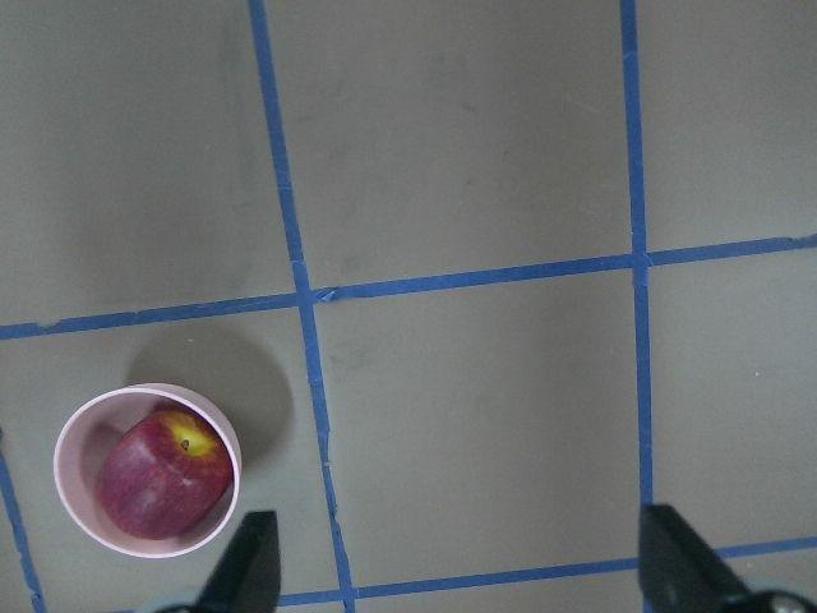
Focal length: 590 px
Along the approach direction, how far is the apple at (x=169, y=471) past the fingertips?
Estimated 20.3 centimetres.
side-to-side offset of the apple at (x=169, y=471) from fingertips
Estimate: 16.5 centimetres left.
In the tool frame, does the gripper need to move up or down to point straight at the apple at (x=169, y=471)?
Go down.
